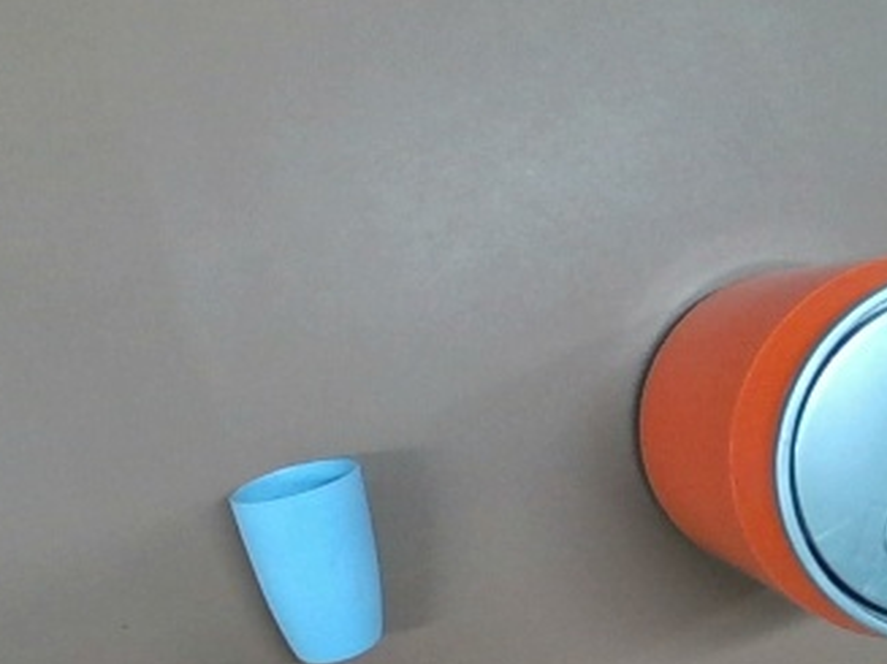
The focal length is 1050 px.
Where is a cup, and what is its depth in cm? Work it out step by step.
Location: (313, 559)
Edges: (289, 468), (352, 656)
Apparent size = sqrt((352 - 289)^2 + (656 - 468)^2) = 198 px
Actual size: about 12.0 cm
Depth = focal length * actual size / apparent size = 1050 * 12.0 / 198 = 63.6 cm
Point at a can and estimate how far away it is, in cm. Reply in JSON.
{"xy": [885, 453], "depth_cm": 45.0}
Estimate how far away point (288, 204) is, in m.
0.626
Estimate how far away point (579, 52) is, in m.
0.617
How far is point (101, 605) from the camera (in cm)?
65.6
